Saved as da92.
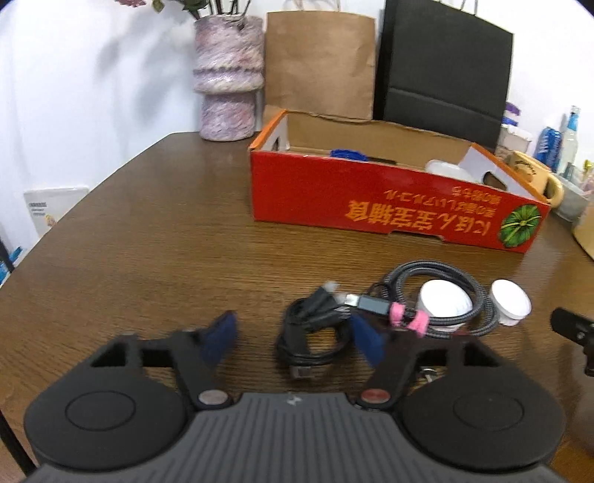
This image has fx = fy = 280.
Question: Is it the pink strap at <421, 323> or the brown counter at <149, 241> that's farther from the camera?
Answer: the brown counter

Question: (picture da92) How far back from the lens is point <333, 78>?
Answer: ~43.5 cm

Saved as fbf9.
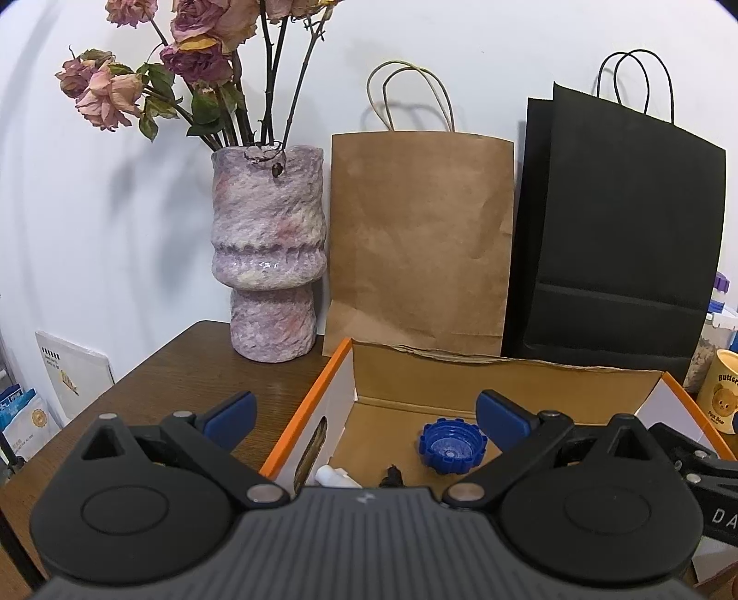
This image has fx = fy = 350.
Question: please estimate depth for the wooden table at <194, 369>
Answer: ~36.3 cm

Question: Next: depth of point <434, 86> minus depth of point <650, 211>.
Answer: ~9.7 cm

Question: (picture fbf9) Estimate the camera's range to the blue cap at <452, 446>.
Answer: ~24.9 cm

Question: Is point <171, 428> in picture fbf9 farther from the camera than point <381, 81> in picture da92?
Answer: no

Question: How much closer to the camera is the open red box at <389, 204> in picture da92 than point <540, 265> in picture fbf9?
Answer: 6.1 cm

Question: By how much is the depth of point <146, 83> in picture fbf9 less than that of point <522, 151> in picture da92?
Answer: 18.9 cm

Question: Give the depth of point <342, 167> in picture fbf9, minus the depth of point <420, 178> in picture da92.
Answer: 15.4 cm

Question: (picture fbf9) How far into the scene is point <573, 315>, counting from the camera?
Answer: ~30.5 cm

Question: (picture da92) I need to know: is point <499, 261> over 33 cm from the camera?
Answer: no

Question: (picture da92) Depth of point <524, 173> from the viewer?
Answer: ~38.9 cm

